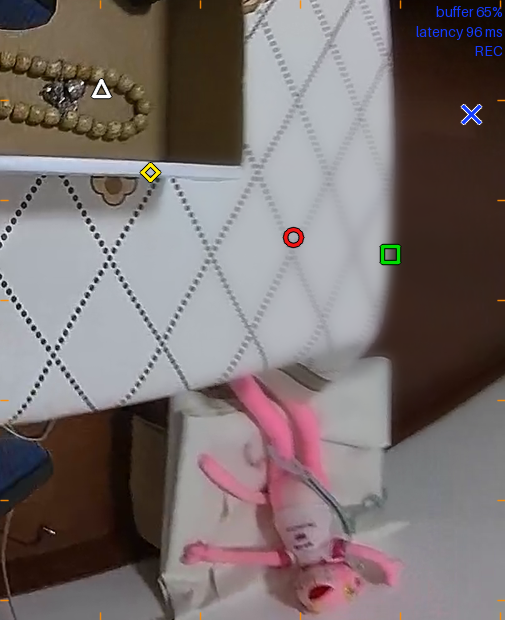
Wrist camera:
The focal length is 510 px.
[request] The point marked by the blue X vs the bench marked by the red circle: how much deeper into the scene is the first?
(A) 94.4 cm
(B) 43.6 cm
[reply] (A)
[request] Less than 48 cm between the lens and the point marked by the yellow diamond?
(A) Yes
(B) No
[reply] (A)
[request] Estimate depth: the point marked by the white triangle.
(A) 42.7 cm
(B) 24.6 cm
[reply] (B)
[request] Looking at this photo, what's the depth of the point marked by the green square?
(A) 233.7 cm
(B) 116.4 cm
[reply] (B)
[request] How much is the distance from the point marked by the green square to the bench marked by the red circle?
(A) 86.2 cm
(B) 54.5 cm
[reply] (A)
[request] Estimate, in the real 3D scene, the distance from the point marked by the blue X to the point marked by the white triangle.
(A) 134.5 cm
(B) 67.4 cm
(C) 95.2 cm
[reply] (A)
